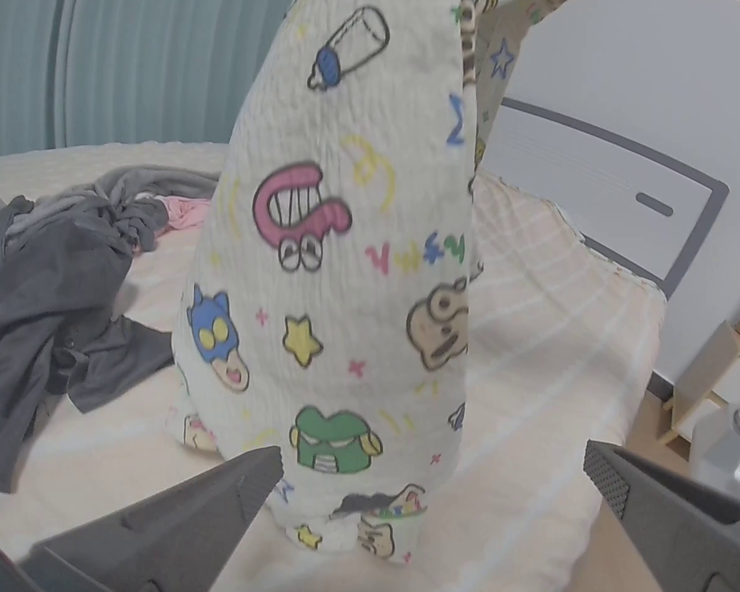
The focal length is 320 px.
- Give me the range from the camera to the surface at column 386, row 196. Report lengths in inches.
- roughly 4.4 inches
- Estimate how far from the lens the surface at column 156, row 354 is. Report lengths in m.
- roughly 0.289 meters
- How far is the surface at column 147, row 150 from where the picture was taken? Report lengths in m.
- roughly 0.878 meters
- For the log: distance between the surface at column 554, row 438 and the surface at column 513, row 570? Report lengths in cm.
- roughly 16.2 centimeters
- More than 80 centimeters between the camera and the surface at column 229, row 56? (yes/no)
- yes
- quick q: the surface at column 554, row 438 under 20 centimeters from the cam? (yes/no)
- no
